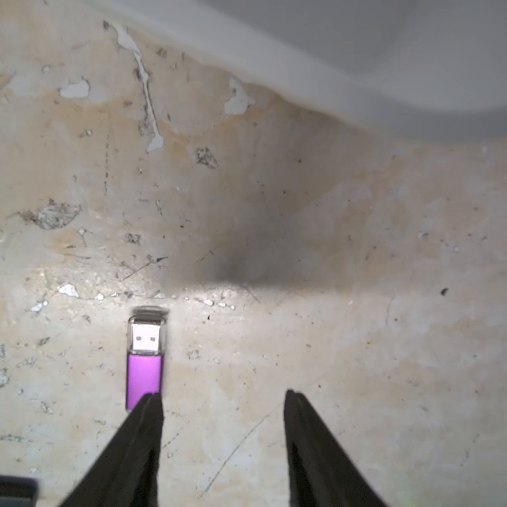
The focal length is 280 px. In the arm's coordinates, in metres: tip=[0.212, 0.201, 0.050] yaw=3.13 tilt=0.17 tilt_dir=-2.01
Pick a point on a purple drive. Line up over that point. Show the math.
Purple drive: at (147, 324)
Going straight down, the gripper lands at: (207, 331)
Offset right in the picture ≈ -0.027 m
Offset up in the picture ≈ 0.008 m
Picture right, in the arm's axes = (cos(yaw), sin(yaw)) = (cos(3.13), sin(3.13)) = (-1.000, 0.012)
Picture up, in the arm's axes = (-sin(yaw), cos(yaw)) = (-0.012, -1.000)
Move = offset right × picture right + offset up × picture up = -0.027 × (-1.000, 0.012) + 0.008 × (-0.012, -1.000) = (0.027, -0.008) m
New position = tip + move = (0.212, 0.201) + (0.027, -0.008) = (0.239, 0.193) m
Length of the move = √(0.027² + (-0.008)²) = 0.028 m
Lined up already (within 0.02 m)? 0.028 ≥ 0.02, so no
